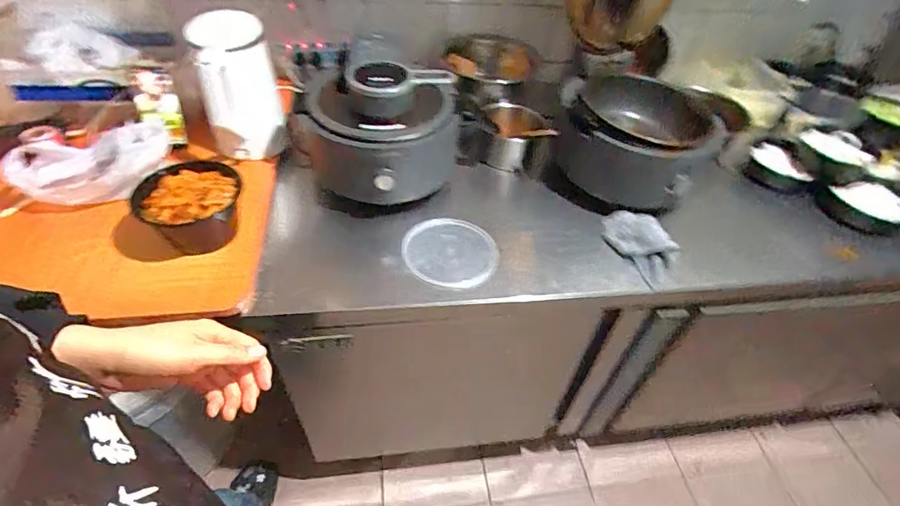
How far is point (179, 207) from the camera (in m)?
0.73
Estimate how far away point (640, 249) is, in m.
0.84
